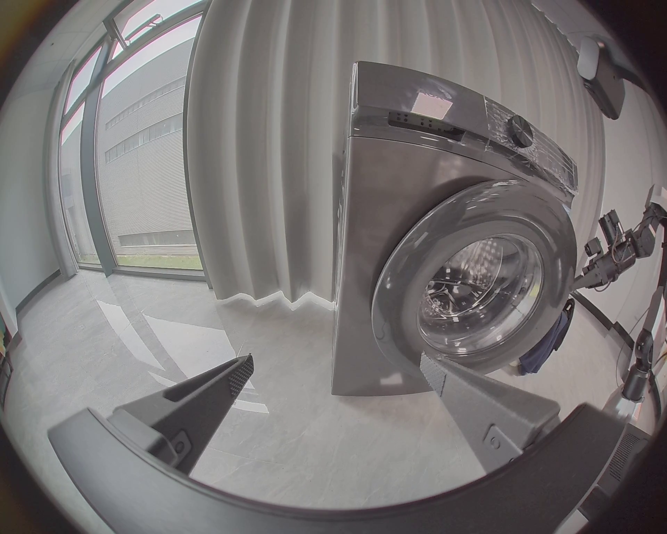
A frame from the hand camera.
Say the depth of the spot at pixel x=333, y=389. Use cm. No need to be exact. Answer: 52 cm
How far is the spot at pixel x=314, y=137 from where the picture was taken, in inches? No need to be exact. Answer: 26 in
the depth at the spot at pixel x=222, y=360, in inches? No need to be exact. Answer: 25 in
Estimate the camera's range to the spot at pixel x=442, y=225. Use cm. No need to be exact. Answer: 24 cm
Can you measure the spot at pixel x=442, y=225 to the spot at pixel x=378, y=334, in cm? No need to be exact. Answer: 23 cm
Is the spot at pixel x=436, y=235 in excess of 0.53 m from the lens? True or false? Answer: false
